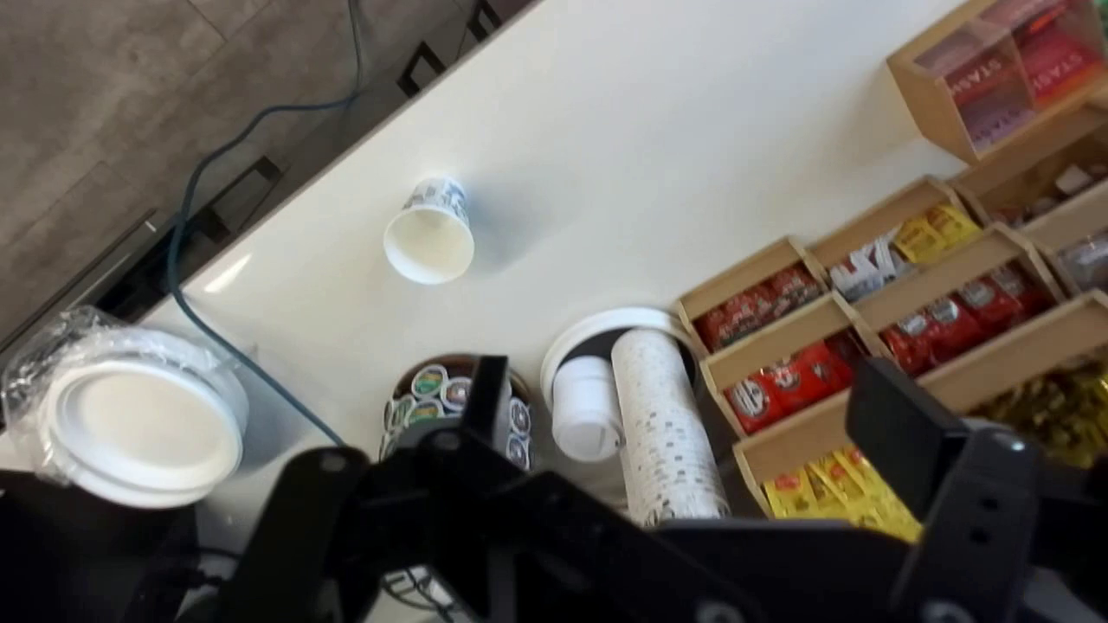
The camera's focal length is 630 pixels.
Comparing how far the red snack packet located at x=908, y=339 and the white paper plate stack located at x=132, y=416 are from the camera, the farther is the white paper plate stack.
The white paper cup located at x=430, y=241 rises 5 in from the counter.
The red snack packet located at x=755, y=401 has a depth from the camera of 27 in.
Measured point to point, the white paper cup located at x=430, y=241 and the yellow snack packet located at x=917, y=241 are 21 in apart.
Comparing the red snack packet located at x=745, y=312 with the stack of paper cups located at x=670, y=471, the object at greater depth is the red snack packet.
